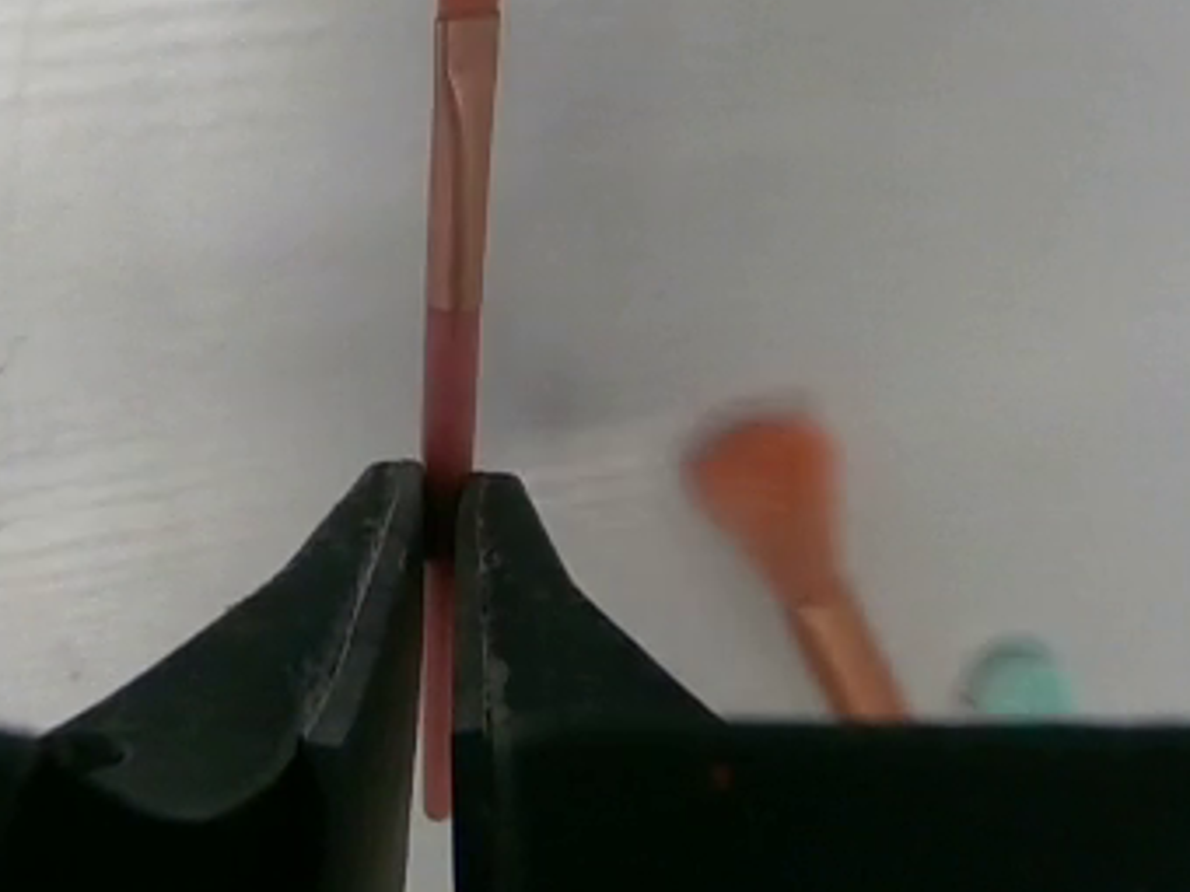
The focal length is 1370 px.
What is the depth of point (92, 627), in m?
0.209
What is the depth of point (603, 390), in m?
0.207
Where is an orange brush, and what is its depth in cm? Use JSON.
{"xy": [764, 477], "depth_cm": 20.8}
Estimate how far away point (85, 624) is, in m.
0.209
